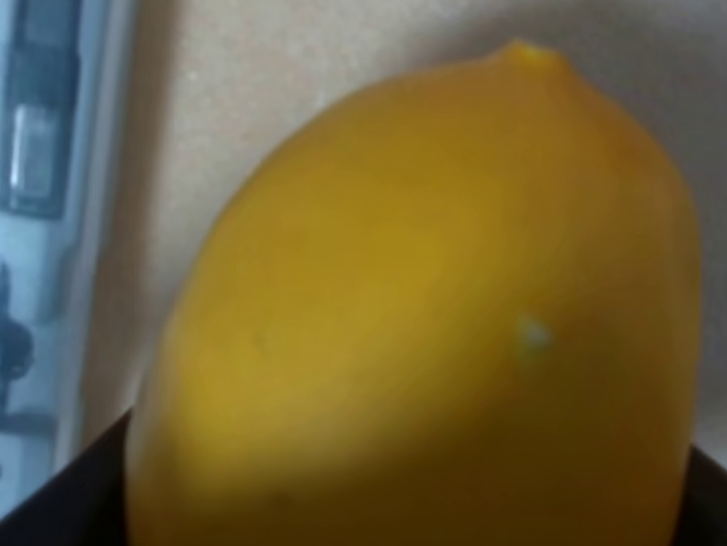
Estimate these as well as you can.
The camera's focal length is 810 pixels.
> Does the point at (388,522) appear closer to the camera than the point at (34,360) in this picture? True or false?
True
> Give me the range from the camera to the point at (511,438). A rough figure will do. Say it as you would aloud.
Seven centimetres
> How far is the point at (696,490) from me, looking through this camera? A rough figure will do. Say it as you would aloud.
Nine centimetres
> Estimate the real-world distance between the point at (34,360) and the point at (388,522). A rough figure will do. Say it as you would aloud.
Eight centimetres
